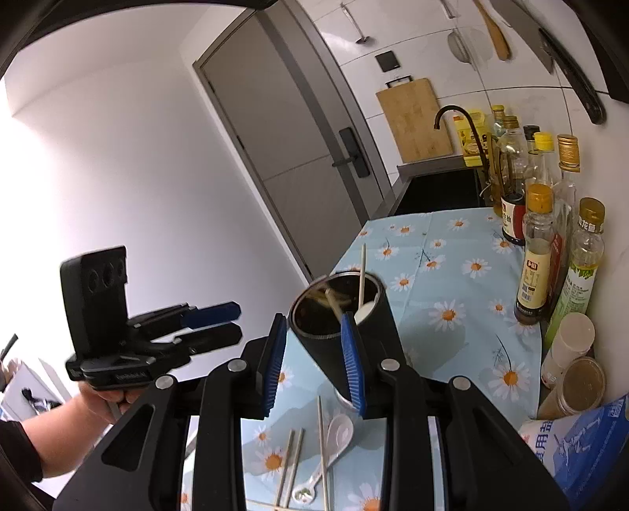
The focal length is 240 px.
the point at (350, 205) depth value (centimeters):
140
further back: the point at (184, 102) or the point at (501, 235):
point at (184, 102)
front-most of the point at (496, 141), the point at (142, 217):
point at (496, 141)
